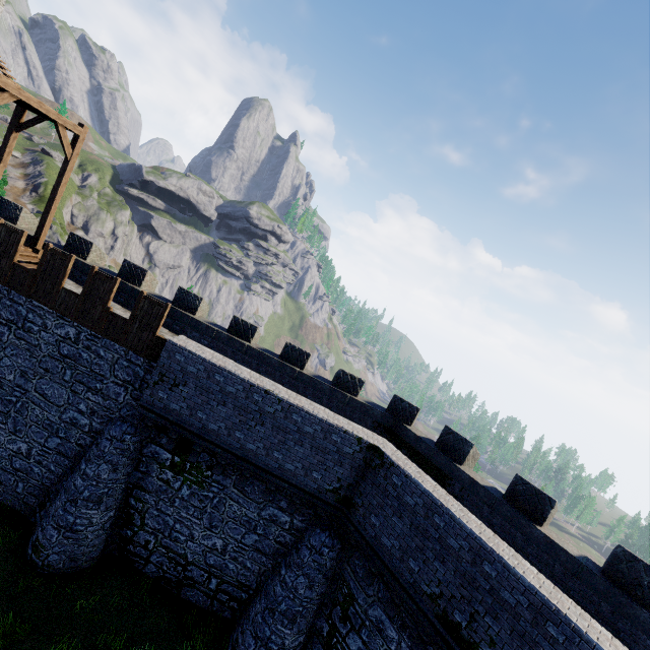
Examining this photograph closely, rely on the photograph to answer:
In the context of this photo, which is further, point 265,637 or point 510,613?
point 265,637

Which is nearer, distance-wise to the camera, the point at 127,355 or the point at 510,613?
the point at 510,613

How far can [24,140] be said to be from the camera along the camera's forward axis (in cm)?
7444

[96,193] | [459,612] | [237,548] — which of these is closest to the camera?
[459,612]

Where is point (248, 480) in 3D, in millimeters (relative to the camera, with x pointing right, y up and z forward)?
(-2826, -5745, 11977)

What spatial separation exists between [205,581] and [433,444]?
10450 millimetres

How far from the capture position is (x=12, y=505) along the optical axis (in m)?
12.8

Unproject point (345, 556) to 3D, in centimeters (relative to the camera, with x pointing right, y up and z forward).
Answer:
(71, -786, 1106)

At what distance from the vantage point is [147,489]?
40.4 feet

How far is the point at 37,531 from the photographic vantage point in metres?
11.3

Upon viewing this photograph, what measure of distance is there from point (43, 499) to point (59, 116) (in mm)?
15143

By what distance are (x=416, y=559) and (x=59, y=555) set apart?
38.5ft

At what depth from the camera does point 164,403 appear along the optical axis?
11.5 metres

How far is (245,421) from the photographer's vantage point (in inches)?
446

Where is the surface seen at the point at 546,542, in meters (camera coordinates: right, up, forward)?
(7.11, -6.98, 10.41)

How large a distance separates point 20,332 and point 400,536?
15182 mm

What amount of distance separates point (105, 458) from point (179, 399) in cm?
336

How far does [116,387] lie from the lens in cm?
1212

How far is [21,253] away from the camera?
13891 millimetres

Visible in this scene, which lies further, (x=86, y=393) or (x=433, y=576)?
(x=86, y=393)

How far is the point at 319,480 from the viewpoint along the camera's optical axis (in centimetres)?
1125

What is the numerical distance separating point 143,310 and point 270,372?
19.8ft

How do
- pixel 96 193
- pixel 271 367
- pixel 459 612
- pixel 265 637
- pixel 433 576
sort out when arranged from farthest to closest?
pixel 96 193 > pixel 271 367 > pixel 265 637 > pixel 433 576 > pixel 459 612
